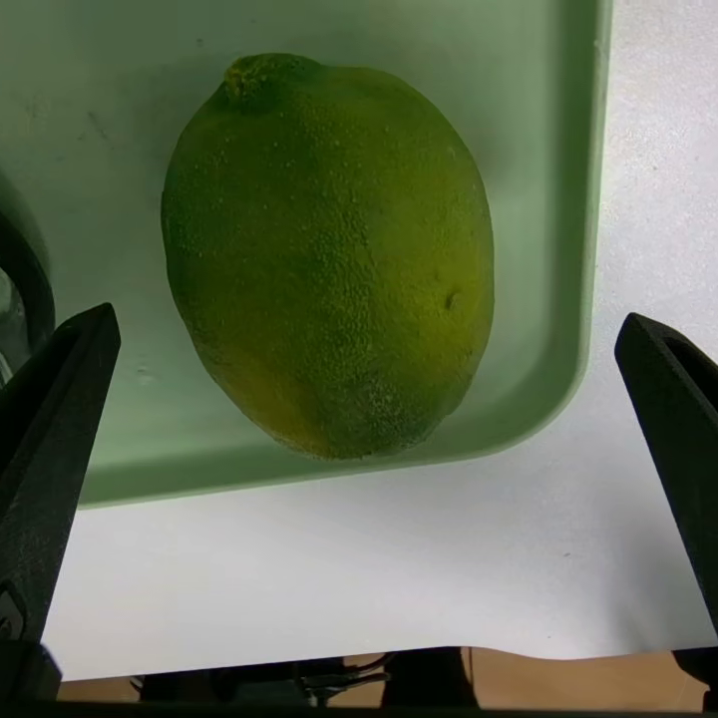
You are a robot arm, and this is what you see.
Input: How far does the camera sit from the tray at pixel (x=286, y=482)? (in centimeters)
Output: approx. 20.9 cm
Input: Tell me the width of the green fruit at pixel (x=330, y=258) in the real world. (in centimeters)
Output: approx. 5.8 cm
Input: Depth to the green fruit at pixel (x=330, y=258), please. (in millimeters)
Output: approx. 100 mm
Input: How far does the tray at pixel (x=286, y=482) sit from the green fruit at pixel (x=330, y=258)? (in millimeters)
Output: approx. 123 mm
